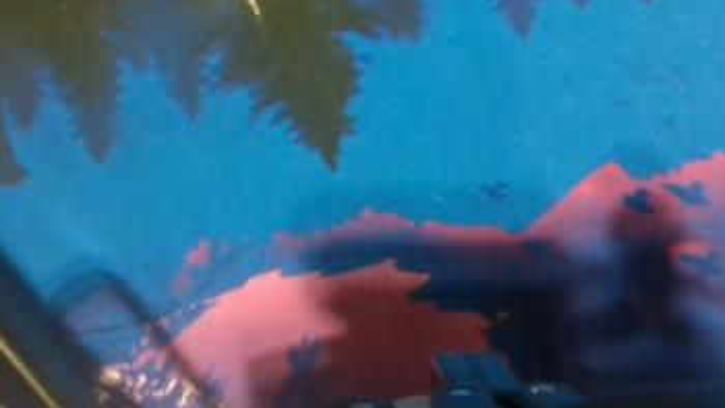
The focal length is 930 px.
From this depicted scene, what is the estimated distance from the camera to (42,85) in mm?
352

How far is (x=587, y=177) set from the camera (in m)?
0.371

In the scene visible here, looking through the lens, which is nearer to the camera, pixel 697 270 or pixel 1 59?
pixel 1 59

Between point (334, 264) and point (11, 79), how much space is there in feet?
0.470

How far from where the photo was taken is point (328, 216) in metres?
0.366

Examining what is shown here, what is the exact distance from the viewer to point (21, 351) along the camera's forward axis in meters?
0.203

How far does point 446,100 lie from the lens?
1.192 feet

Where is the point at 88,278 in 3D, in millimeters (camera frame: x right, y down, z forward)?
(-107, 29, 362)

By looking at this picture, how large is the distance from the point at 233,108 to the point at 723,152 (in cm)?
19.2

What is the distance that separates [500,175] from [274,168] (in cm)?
8.8

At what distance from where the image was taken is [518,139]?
0.367m

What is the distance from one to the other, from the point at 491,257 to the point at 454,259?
1.5 centimetres

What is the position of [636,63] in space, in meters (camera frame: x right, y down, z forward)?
(0.106, -0.055, 0.367)

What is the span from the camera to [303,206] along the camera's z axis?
364 mm

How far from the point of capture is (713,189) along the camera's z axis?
14.79 inches

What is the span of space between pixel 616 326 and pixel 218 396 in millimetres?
159

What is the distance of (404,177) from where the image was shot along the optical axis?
366mm

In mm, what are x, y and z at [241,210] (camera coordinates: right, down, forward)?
(-47, 2, 363)

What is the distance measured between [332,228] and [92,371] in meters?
0.110

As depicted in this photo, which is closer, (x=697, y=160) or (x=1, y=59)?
(x=1, y=59)
